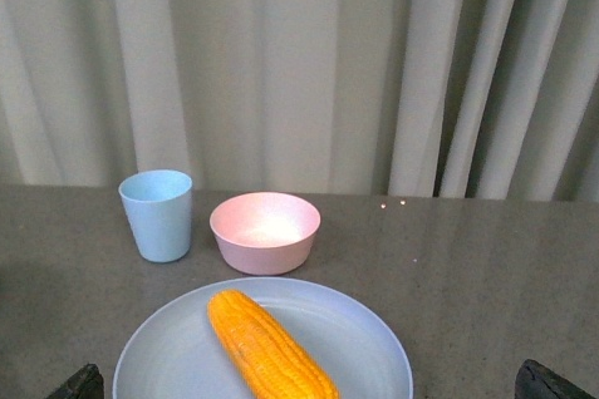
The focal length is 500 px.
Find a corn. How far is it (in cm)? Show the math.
Position in the image: (293, 389)
Edges: (248, 384), (295, 343)
Size in pixels = sqrt((295 - 248)**2 + (384 - 343)**2) = 62 px
Actual size ~ 4.6 cm
Depth = focal length * actual size / size in pixels = 500 * 4.6 / 62 = 37.1 cm
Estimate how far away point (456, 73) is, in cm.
60.8
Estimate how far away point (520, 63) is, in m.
0.579
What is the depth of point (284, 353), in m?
0.366
